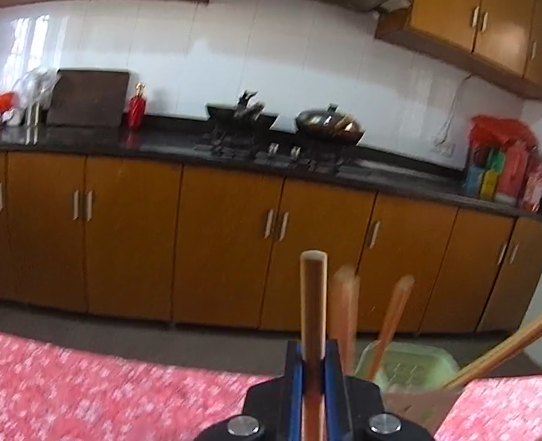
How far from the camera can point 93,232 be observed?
133.9cm

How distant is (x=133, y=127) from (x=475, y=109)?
74.83 inches

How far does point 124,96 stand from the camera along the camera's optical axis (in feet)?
5.480

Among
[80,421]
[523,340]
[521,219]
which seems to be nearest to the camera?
[523,340]

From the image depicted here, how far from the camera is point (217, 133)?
62.92 inches

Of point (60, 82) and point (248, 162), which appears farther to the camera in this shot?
point (60, 82)

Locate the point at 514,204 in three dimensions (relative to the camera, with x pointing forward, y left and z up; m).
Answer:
(1.688, -1.277, 0.115)

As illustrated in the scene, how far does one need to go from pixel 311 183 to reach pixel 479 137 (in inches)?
46.78

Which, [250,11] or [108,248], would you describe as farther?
[250,11]

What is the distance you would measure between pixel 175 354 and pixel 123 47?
1.467 metres

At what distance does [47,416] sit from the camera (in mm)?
316

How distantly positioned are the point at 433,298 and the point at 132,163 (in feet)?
4.714

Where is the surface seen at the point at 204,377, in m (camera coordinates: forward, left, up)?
(0.439, 0.088, -0.194)

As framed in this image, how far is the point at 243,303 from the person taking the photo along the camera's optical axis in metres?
1.516

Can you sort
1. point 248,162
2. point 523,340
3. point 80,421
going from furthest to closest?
point 248,162 → point 80,421 → point 523,340

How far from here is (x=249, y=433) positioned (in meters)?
0.071

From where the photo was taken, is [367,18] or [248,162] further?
[367,18]

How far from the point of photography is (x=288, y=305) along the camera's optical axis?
60.91 inches

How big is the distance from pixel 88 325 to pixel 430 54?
2.147 m

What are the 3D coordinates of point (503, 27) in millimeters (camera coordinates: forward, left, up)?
(1460, -1128, 1025)

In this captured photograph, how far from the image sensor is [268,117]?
150.4 centimetres

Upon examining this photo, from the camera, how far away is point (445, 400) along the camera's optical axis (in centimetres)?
27.4

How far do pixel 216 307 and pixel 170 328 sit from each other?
23.9 centimetres
